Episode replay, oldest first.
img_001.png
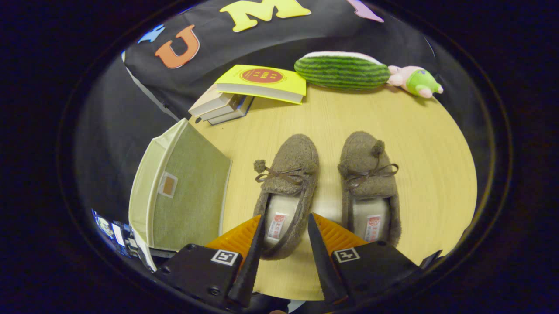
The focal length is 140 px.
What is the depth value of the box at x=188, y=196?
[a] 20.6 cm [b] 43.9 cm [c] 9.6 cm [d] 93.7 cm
a
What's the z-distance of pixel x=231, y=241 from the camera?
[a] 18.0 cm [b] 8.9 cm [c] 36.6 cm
b
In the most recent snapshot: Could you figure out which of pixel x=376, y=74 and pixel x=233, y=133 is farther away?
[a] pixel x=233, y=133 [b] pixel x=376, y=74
a
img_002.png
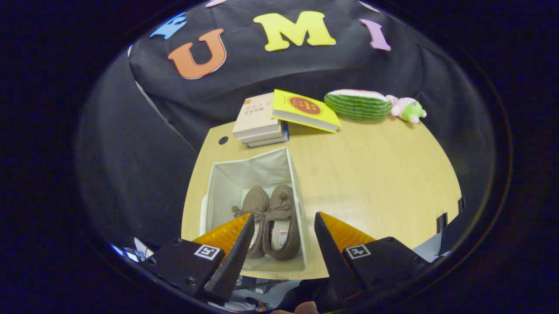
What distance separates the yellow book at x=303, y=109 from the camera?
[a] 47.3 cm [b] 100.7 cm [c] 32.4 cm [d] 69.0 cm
a
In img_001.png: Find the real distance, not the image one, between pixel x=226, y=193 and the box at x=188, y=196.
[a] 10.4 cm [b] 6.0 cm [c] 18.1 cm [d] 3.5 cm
a
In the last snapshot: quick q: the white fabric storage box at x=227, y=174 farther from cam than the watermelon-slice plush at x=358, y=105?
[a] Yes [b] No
b
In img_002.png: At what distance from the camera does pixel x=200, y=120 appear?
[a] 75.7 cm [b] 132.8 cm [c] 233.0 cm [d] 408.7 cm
a
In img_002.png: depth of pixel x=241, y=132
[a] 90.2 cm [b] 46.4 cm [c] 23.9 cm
b
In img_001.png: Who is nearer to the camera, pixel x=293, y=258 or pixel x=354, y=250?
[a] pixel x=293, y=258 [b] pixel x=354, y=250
b
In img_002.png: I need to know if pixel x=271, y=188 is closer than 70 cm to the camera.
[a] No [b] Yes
b
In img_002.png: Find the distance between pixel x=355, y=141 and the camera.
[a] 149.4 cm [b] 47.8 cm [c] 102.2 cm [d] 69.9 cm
b
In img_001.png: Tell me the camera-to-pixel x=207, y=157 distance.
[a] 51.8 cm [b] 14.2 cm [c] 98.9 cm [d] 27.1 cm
d
